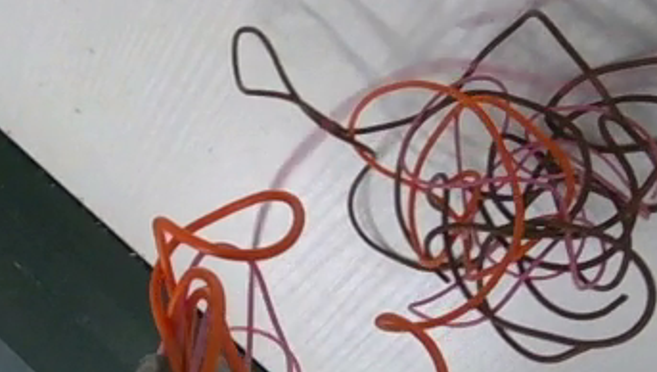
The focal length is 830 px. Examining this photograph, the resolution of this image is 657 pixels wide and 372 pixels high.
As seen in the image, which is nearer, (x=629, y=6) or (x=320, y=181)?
(x=629, y=6)

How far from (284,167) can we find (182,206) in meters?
0.054

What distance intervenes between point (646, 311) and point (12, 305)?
0.307m

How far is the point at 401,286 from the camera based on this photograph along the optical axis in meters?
0.307

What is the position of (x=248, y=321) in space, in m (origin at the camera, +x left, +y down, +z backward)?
(0.036, 0.057, -0.348)

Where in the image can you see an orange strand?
[225,236]

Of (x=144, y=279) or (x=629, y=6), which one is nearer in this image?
(x=629, y=6)

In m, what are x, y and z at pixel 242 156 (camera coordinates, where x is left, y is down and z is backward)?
(0.034, -0.011, -0.309)

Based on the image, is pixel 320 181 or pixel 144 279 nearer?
pixel 320 181

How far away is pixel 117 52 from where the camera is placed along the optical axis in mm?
311

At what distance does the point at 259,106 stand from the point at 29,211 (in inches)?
5.85

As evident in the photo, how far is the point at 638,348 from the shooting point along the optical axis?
0.280 meters

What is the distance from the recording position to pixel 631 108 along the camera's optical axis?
246mm

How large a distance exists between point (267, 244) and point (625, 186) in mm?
130

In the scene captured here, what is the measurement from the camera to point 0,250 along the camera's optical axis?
0.401 metres

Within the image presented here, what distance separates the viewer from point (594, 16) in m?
0.240

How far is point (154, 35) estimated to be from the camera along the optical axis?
0.300 metres

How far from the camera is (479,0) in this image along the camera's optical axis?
25.0cm
